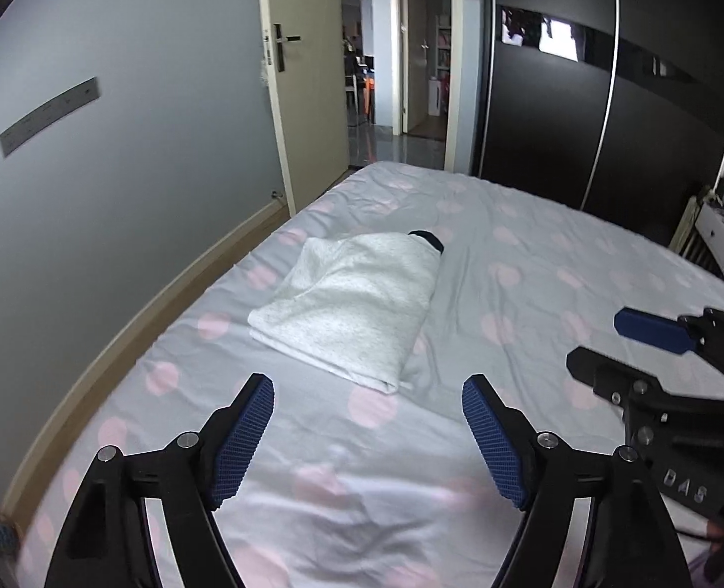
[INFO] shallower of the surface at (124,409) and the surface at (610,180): surface at (124,409)
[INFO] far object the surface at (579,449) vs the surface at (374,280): surface at (374,280)
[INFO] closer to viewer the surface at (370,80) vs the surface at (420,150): surface at (420,150)
